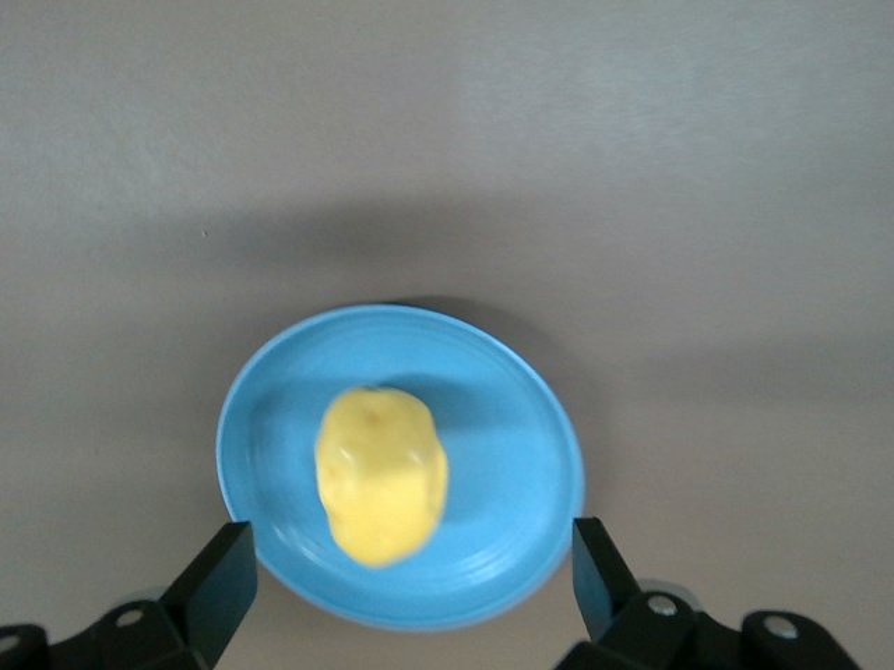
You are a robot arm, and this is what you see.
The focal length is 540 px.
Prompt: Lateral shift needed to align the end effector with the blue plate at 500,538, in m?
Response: 0.041 to the right

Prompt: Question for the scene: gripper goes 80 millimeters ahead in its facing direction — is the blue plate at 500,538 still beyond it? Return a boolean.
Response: True

